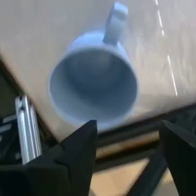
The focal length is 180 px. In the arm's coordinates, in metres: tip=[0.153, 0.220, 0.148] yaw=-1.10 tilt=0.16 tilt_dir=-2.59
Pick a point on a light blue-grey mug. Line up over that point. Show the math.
Light blue-grey mug: pixel (93, 81)
Where the gripper would land: (123, 59)
Offset right in the picture ≈ -0.040 m
Offset up in the picture ≈ -0.033 m
Picture right, in the arm's axes = (cos(yaw), sin(yaw)) = (cos(-1.10), sin(-1.10)) = (0.454, -0.891)
Picture up, in the arm's axes = (-sin(yaw), cos(yaw)) = (0.891, 0.454)
Move = offset right × picture right + offset up × picture up = -0.040 × (0.454, -0.891) + (-0.033) × (0.891, 0.454) = (-0.048, 0.021) m
Goal = tip + move = (0.153, 0.220) + (-0.048, 0.021) = (0.105, 0.241) m
Distance to move = √((-0.048)² + 0.021²) = 0.052 m
Lined up before moving (within 0.02 m)? 0.052 ≥ 0.02, so no
